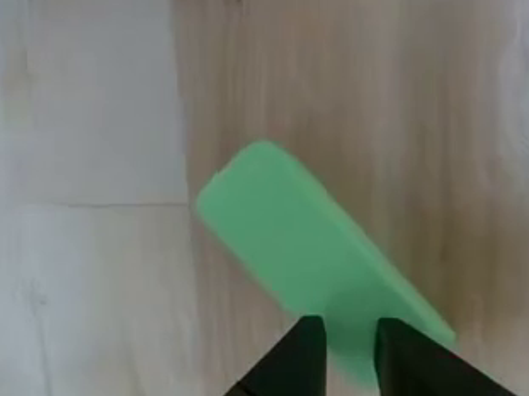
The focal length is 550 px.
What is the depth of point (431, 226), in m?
0.11
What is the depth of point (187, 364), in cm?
13.1
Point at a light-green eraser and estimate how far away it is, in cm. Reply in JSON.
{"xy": [308, 254], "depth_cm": 11.0}
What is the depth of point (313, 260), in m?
0.11
